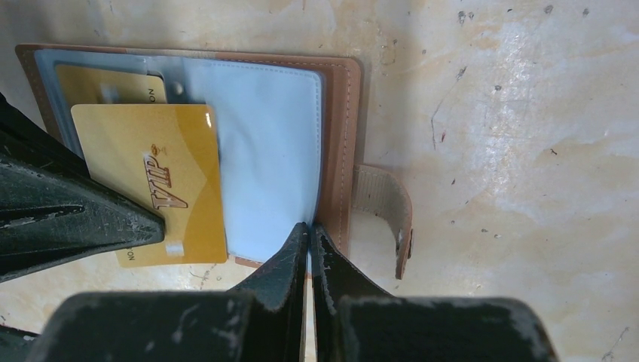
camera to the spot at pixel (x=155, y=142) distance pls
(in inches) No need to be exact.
6
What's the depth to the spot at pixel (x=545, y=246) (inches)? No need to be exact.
5
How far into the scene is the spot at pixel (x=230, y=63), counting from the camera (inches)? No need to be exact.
5
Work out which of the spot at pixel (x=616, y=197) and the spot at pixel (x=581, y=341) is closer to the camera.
spot at pixel (x=616, y=197)
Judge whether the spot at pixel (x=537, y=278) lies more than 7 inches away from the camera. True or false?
False.
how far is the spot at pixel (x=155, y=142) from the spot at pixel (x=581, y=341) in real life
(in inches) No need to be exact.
8
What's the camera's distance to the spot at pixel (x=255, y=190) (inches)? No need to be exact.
6
